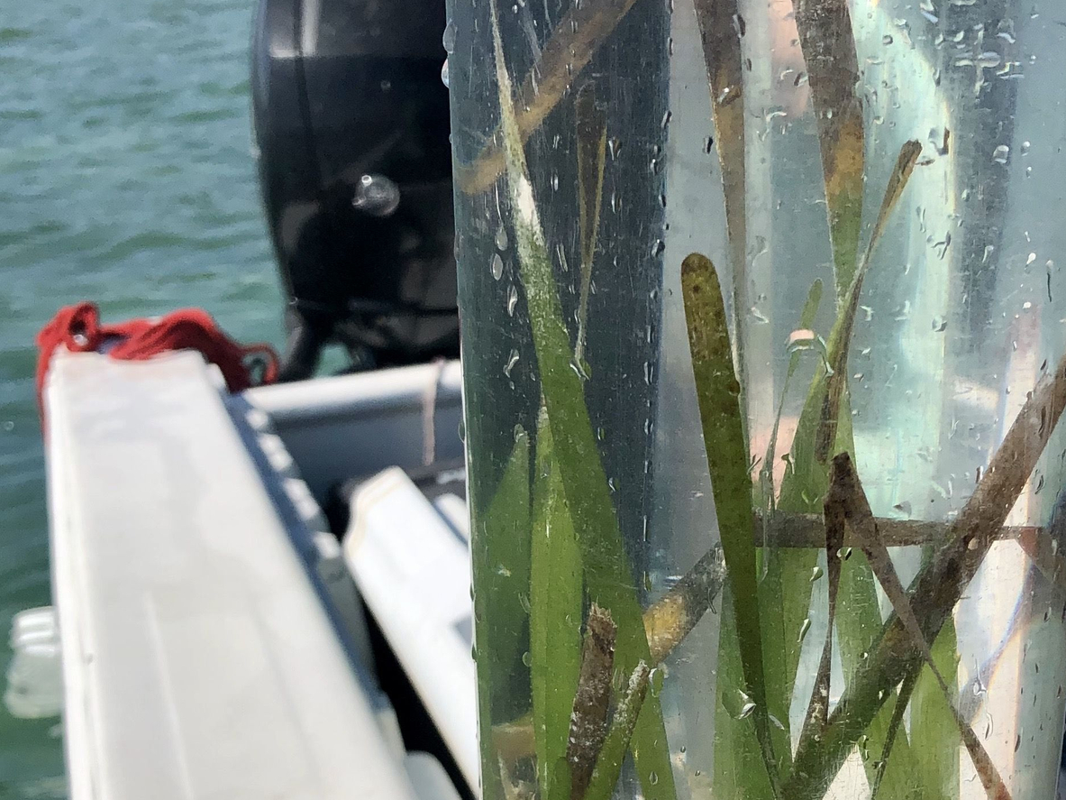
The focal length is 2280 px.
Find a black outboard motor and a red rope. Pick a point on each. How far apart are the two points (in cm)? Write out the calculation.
Black outboard motor: pixel (358, 129), depth ≈ 297.4 cm
Red rope: pixel (148, 344), depth ≈ 284.3 cm
Difference in the image plane ≈ 38.8 cm
Depth difference = 297.4 - 284.3 = 13.1 cm
Straight-line distance = √(difference in the image plane² + depth difference²) = √(38.8² + 13.1²) = 41.0 cm
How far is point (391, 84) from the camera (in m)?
2.968
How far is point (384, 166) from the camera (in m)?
2.995
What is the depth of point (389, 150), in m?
2.989
